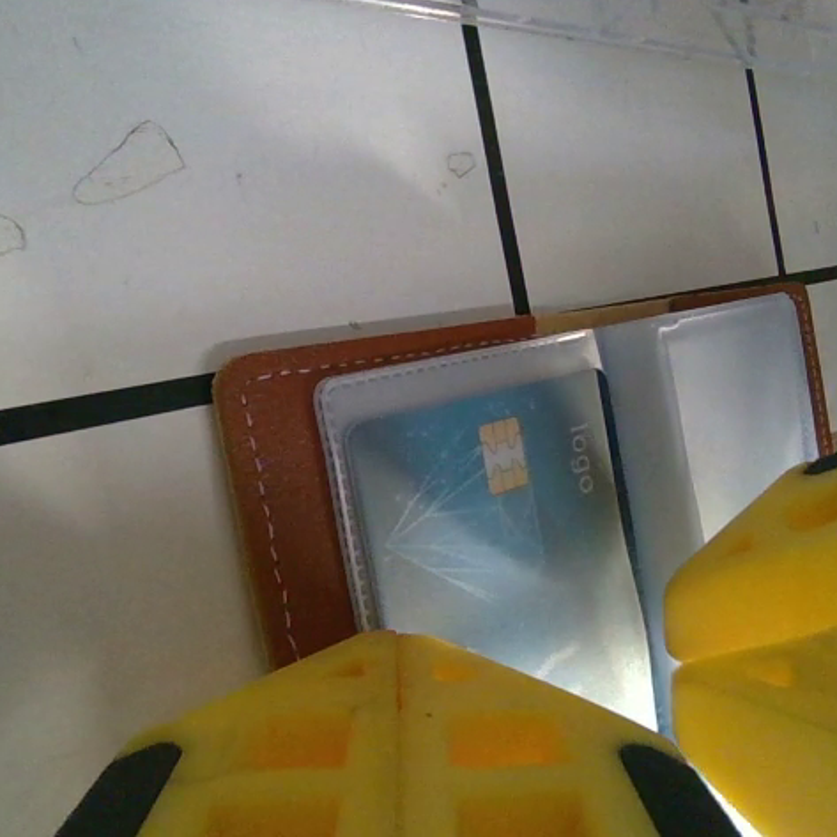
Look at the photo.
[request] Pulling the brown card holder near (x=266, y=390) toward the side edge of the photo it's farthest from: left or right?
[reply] right
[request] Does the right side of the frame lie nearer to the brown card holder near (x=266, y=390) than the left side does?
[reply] no
